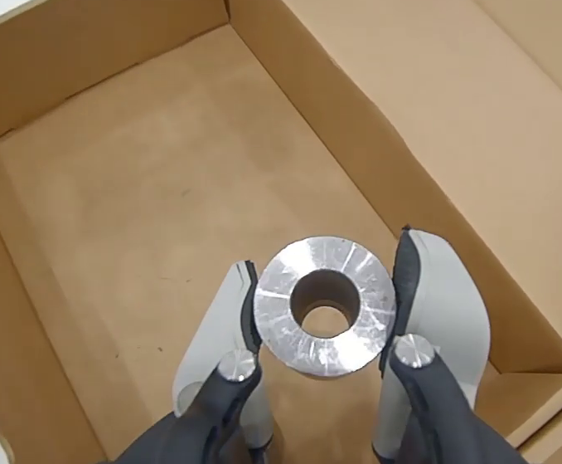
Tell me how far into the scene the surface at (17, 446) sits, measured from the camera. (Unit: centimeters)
About 15.9 centimeters.

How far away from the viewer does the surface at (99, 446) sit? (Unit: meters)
Maybe 0.207 meters.

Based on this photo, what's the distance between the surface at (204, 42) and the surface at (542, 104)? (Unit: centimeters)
24.6 centimeters

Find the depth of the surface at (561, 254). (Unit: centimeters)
The surface at (561, 254) sits about 16.9 centimeters away.

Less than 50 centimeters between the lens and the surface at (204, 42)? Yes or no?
Yes

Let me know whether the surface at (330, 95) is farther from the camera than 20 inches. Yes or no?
No

